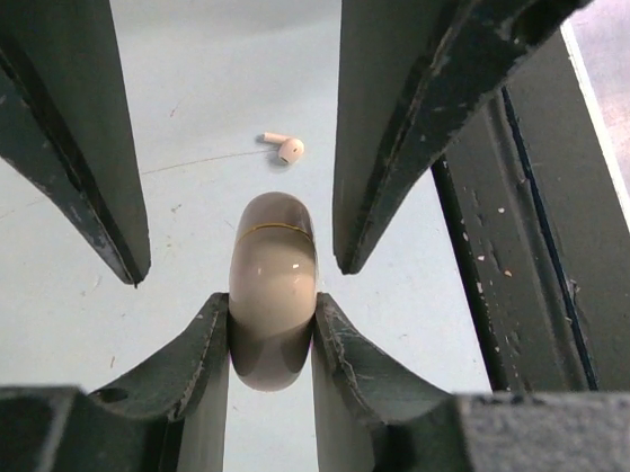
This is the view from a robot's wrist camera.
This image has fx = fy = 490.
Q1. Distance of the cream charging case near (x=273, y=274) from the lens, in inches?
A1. 4.5 in.

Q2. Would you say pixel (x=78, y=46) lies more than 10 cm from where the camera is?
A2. No.

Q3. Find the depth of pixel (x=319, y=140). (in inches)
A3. About 13.8 in from the camera.

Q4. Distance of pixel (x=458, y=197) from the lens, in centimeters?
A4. About 35.3 cm.

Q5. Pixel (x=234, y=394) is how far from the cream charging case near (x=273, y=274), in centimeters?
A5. Close to 22.0 cm.

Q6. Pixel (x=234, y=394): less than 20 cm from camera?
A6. No.

